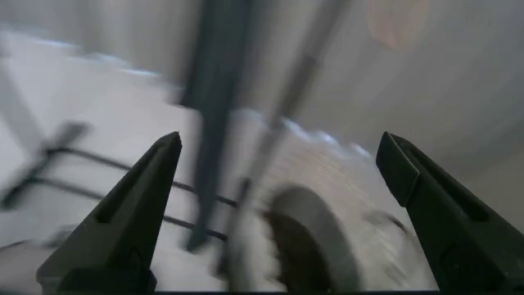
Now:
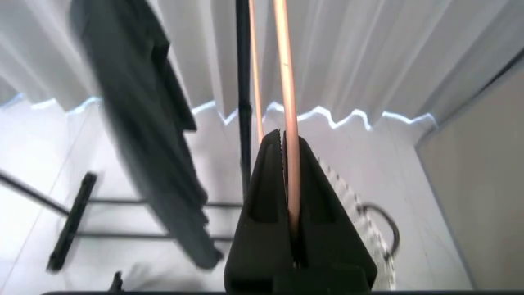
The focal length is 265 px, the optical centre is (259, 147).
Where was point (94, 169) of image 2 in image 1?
[85, 120]
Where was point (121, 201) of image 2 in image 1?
[103, 159]
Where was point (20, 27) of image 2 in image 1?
out of view
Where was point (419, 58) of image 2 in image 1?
[434, 114]
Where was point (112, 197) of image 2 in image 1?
[94, 154]
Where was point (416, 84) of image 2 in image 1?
[423, 140]
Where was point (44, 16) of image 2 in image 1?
out of view
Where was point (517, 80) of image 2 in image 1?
out of view
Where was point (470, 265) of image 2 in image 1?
out of view
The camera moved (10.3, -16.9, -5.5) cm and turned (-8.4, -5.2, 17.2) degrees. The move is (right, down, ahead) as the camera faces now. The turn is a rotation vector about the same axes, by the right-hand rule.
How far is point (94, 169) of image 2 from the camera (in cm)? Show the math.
Same point in image 1: (85, 120)
Lens distortion: small
Corrected for the turn = (85, 120) rotated by (8.4, 5.2, -17.2) degrees = (110, 131)
Parallax in y = 131 − 169 = -38 px
Pixels from centre = 131 − 147 = -16 px
Depth = (focal length × move down − pixels from centre × move ahead) / parallax = (265 × (-16.9) − (-16) × (-5.5)) / (-38) = (-4478.5 − 88) / (-38) = -4566.5 / (-38) = 120.2 cm
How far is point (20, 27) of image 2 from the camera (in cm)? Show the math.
Same point in image 1: out of view, so can't triangulate
Estimated depth ≈ 103.5 cm
